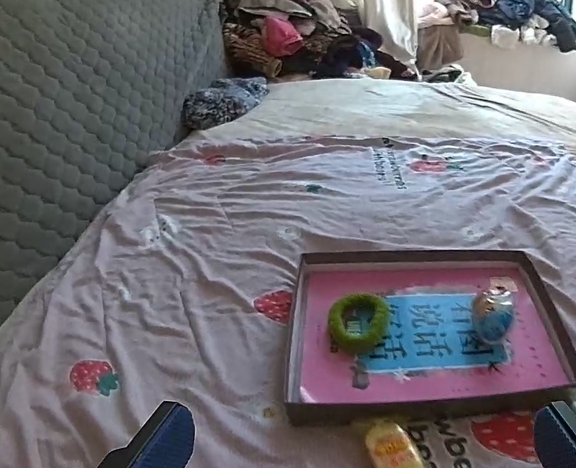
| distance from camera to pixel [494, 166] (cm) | 77.5 |
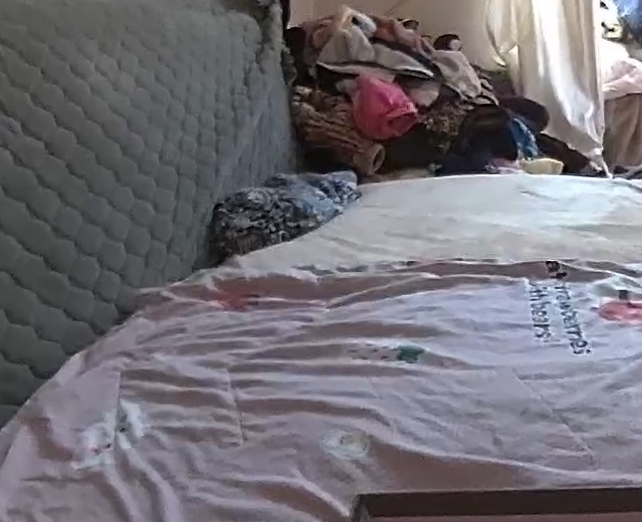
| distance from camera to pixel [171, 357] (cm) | 63.7 |
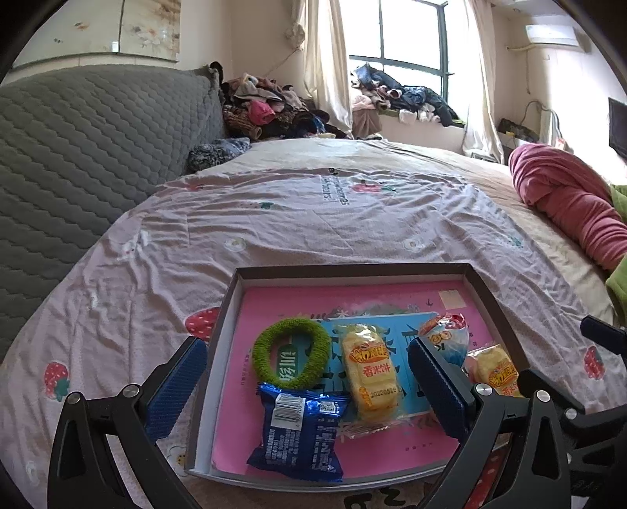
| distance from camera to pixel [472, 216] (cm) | 42.6 |
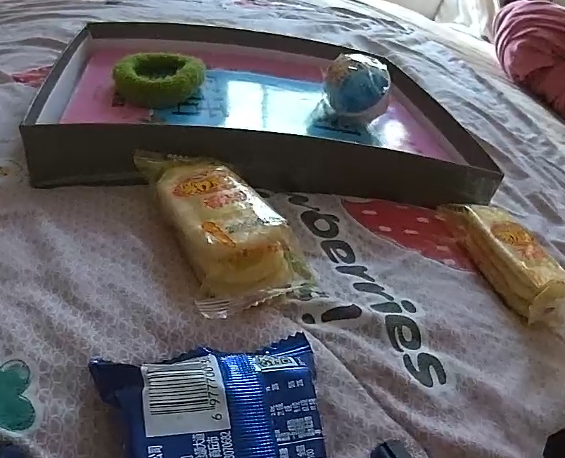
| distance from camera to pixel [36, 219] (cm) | 17.6 |
